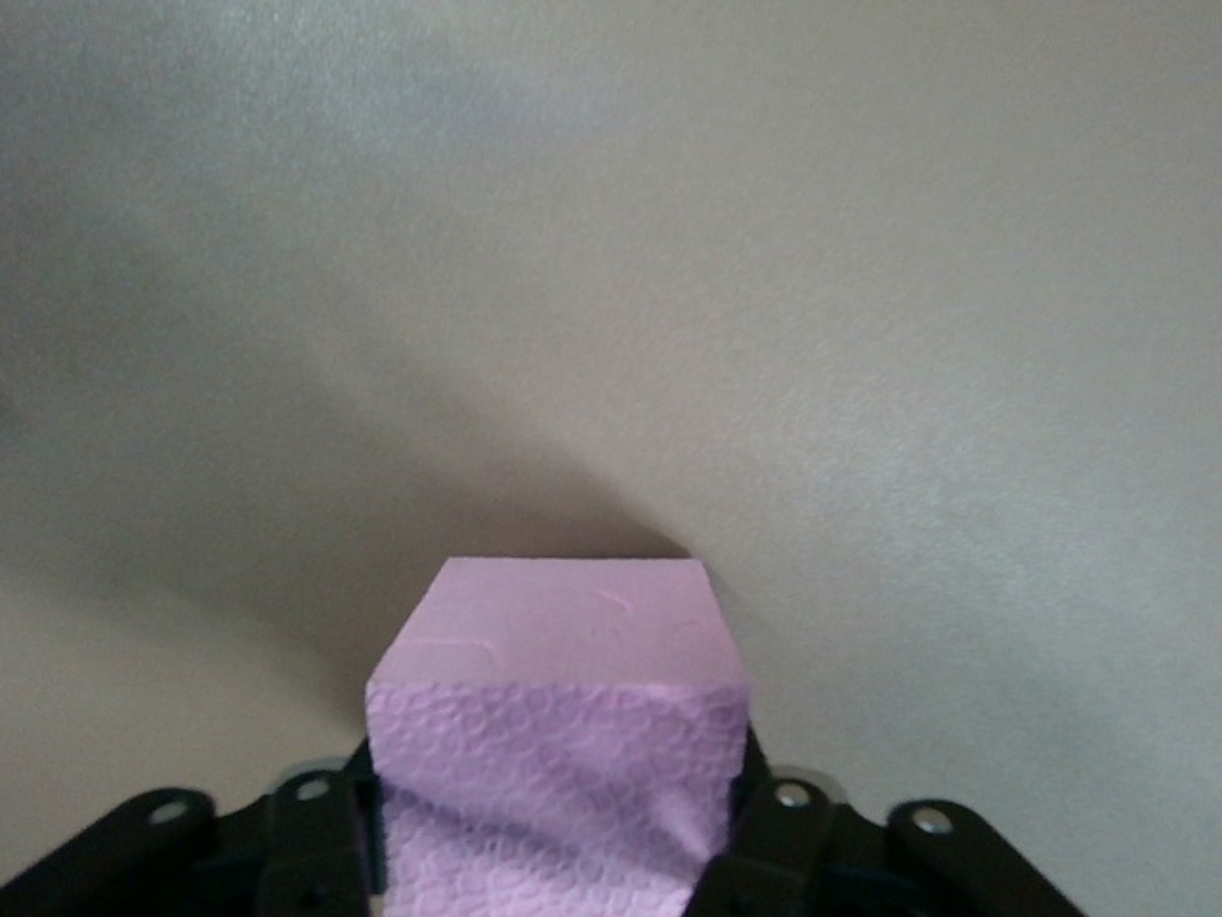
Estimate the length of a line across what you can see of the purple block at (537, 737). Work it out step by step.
True size ≈ 6.0 cm
Opposite edges: (371, 737), (743, 737)
Size in pixels = 743 - 371 = 372 px
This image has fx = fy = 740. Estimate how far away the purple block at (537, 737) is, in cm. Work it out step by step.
Distance from the camera = focal length * true size / size in pixels = 740 * 6.0 / 372 = 11.9 cm
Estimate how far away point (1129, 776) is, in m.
0.193
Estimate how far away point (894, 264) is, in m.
0.165
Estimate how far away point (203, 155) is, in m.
0.156
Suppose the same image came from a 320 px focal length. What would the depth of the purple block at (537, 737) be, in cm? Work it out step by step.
Distance from the camera = focal length * true size / size in pixels = 320 * 6.0 / 372 = 5.2 cm
